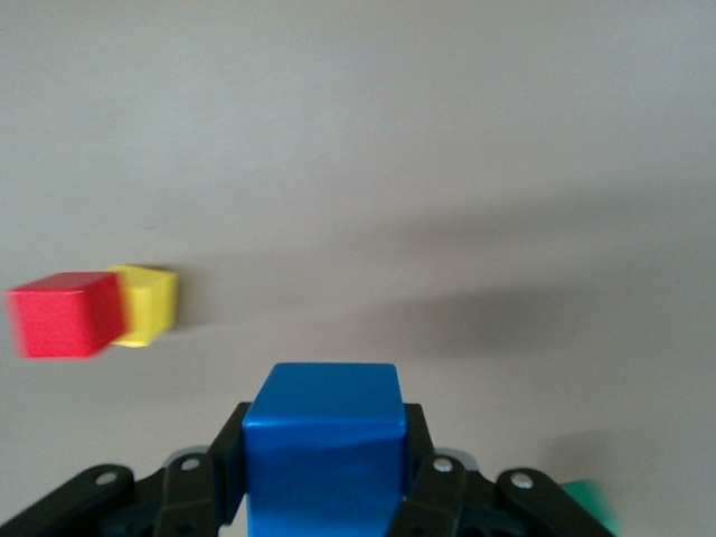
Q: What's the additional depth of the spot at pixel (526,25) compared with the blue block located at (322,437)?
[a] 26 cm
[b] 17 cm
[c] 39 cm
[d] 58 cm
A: [b] 17 cm
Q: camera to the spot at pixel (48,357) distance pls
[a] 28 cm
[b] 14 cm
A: [a] 28 cm
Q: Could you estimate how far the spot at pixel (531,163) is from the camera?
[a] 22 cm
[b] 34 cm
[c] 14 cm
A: [b] 34 cm
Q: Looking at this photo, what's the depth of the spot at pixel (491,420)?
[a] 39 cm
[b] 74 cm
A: [a] 39 cm
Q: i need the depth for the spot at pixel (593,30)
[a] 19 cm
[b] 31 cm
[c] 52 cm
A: [b] 31 cm
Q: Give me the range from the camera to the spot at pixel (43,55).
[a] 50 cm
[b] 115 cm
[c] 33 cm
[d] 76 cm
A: [c] 33 cm
